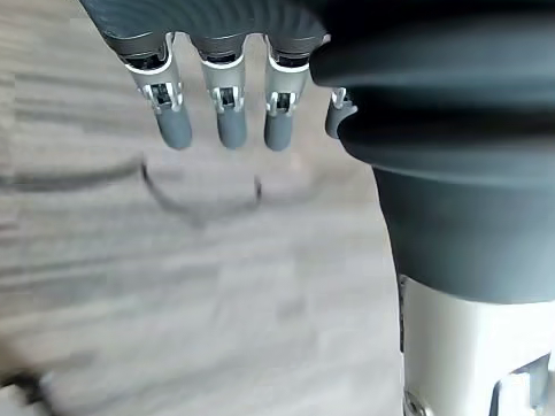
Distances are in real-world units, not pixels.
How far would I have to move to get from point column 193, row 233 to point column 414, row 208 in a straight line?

23.6 in

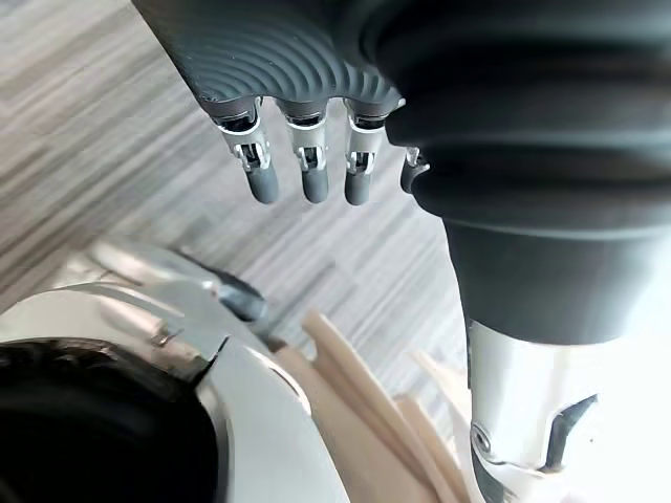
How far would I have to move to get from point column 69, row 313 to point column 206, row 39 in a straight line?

6.8 in

